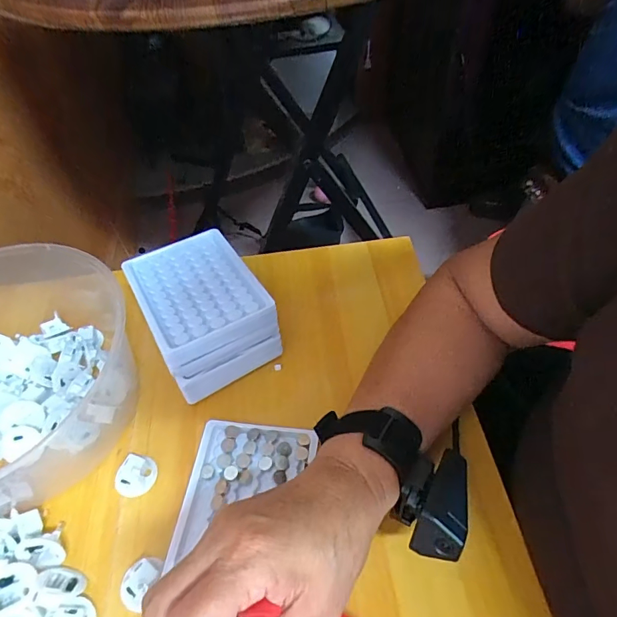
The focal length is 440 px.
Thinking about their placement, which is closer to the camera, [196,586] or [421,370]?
[196,586]

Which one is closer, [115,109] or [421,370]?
[421,370]

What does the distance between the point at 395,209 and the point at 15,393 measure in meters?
1.198

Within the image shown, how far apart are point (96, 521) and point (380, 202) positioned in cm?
123.3

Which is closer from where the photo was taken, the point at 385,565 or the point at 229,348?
the point at 385,565

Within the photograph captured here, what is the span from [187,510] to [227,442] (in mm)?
58

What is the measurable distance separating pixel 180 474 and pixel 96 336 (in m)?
0.173

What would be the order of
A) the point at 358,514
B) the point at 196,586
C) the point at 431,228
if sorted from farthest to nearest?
the point at 431,228
the point at 358,514
the point at 196,586

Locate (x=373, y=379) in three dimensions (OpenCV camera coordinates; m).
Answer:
(0.048, 0.052, 0.319)

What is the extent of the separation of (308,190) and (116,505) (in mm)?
1045

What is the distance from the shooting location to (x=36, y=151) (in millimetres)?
813

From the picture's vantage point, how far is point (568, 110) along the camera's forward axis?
0.783 m

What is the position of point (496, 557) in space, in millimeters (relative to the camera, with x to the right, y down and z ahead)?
(130, 172, 303)

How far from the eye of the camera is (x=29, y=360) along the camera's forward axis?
0.417 meters

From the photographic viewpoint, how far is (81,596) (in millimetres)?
303

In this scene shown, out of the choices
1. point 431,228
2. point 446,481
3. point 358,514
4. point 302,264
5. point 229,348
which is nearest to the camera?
point 358,514

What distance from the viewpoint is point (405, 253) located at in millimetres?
504

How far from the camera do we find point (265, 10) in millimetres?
392

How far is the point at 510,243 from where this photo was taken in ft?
0.979

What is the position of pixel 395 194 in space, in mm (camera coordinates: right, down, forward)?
(274, -358, 1373)

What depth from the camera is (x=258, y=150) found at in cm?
124.5

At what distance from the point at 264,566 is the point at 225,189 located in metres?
1.329

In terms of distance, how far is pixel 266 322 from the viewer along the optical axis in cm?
37.2
